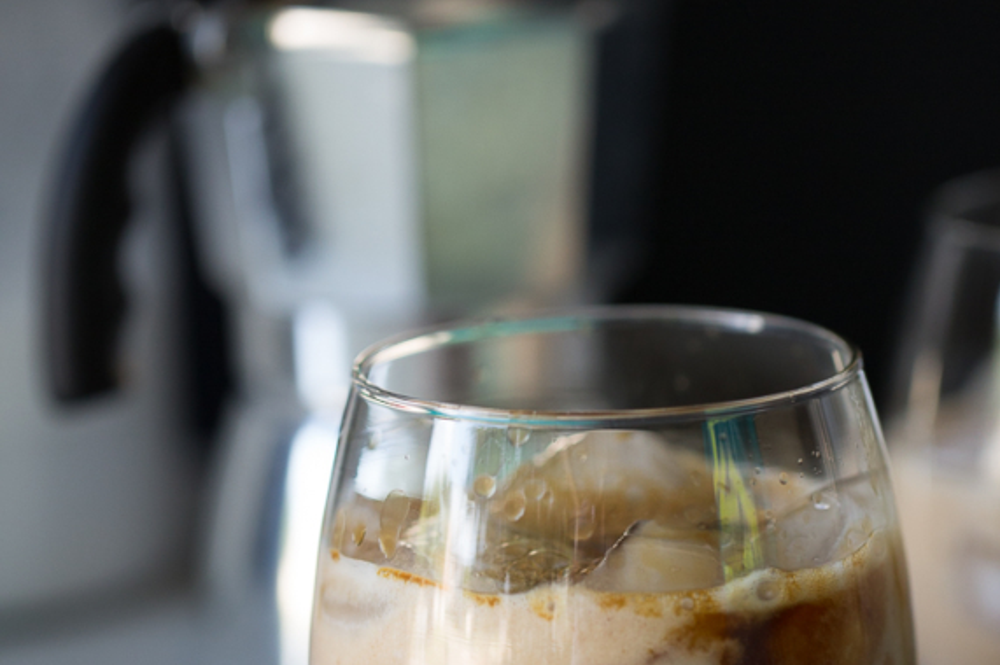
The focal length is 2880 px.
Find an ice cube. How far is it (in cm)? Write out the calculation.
Position in the image: (608, 489)
Edge pixels: (496, 499), (711, 478)
Size in pixels = sqrt((711 - 496)**2 + (499 - 478)**2) = 216 px
True size ~ 3.2 cm
Distance = focal length * true size / size in pixels = 2880 * 3.2 / 216 = 42.7 cm
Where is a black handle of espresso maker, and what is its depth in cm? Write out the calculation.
Position in the image: (104, 203)
Edge pixels: (58, 399), (151, 6)
Size in pixels = sqrt((151 - 58)**2 + (399 - 6)**2) = 404 px
True size ~ 7.8 cm
Distance = focal length * true size / size in pixels = 2880 * 7.8 / 404 = 55.6 cm
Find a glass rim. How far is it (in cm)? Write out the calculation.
Position in the image: (596, 319)
Edge pixels: (352, 373), (862, 357)
Size in pixels = sqrt((862 - 352)**2 + (373 - 357)**2) = 510 px
True size ~ 8.3 cm
Distance = focal length * true size / size in pixels = 2880 * 8.3 / 510 = 46.9 cm
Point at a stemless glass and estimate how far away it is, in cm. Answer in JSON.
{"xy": [612, 646], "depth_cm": 42.3}
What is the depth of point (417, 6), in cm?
56.7
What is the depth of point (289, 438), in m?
0.589
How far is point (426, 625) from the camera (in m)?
0.432
